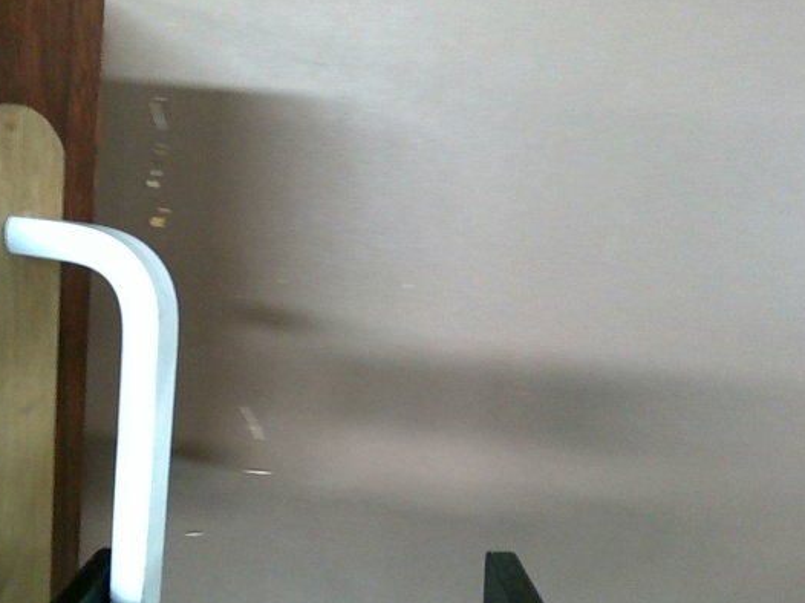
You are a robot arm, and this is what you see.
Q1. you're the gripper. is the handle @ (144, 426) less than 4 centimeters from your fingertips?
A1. No

